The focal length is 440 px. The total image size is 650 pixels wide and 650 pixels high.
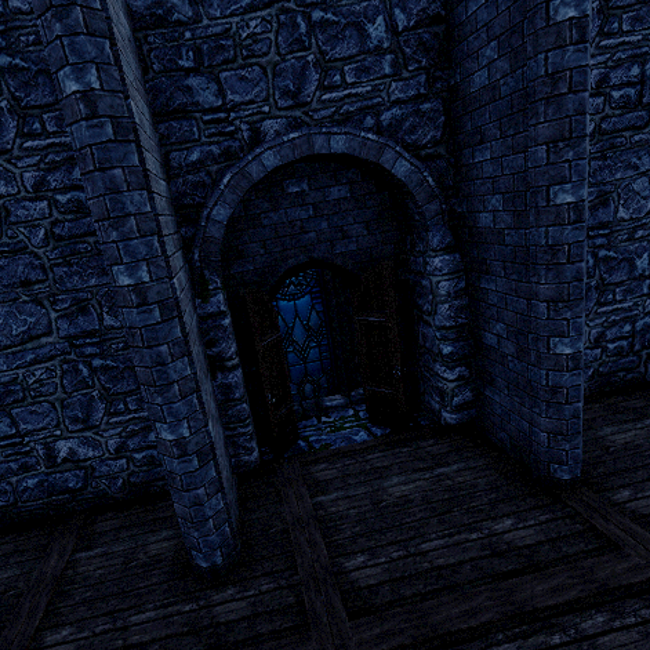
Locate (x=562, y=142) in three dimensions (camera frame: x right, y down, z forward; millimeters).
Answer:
(2121, -1638, 4277)

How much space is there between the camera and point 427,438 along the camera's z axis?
6635 mm

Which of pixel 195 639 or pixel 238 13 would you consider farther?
pixel 238 13

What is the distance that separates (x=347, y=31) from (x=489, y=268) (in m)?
3.24

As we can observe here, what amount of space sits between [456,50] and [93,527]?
24.4 ft

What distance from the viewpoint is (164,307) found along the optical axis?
383cm

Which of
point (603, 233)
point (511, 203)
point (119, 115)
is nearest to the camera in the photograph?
point (119, 115)

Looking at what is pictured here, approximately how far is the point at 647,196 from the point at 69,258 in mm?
7773

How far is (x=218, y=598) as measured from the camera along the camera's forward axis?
13.8ft

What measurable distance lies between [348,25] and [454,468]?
5535 mm

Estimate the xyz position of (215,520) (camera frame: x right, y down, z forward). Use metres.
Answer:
(-1.13, 2.02, 4.39)

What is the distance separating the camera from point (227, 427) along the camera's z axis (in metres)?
5.79

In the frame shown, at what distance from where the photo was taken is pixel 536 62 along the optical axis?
4.24 metres

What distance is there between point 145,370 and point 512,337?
4114 mm

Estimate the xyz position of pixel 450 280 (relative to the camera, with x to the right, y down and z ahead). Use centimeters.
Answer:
(163, -57, 603)

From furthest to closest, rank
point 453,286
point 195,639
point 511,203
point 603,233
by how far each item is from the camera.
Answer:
1. point 603,233
2. point 453,286
3. point 511,203
4. point 195,639

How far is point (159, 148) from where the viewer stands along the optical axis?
195 inches

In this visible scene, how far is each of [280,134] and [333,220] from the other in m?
1.46

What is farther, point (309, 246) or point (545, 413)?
point (309, 246)

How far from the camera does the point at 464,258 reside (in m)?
6.13

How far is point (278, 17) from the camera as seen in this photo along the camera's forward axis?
510 centimetres

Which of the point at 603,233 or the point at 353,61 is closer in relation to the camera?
the point at 353,61

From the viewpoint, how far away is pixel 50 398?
5428 mm
